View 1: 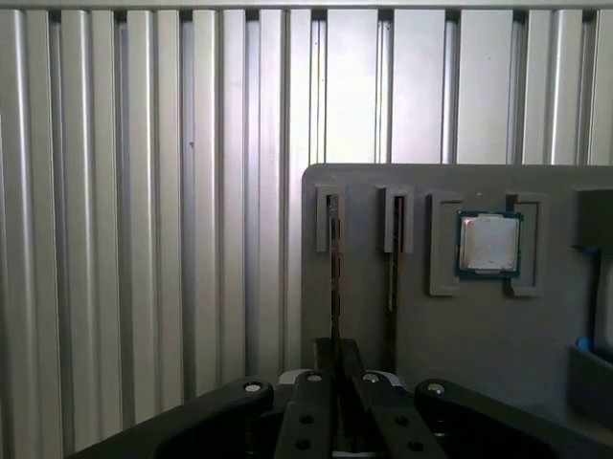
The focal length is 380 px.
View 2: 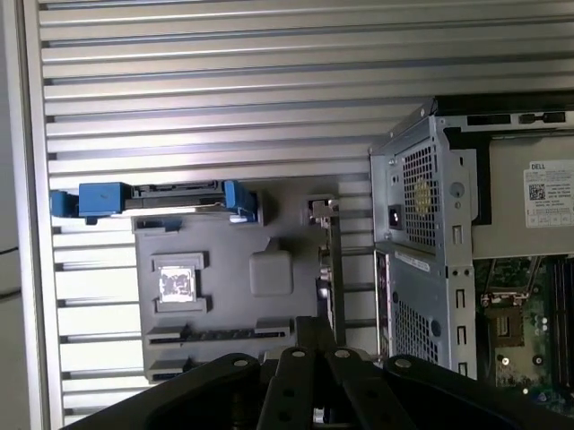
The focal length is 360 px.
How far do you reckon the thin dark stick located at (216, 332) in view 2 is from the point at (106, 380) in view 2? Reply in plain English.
13.6 cm or so.

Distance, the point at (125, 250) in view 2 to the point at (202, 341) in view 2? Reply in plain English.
Best guess: 12.8 cm.

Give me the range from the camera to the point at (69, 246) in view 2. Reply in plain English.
Depth: 38.1 cm.

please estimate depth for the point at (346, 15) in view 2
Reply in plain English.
It's roughly 37.4 cm from the lens.

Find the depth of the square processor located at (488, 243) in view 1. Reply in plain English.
About 20.8 cm from the camera.

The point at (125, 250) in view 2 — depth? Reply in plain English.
About 37.8 cm from the camera.

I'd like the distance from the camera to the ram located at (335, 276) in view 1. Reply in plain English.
Approximately 21.3 cm.

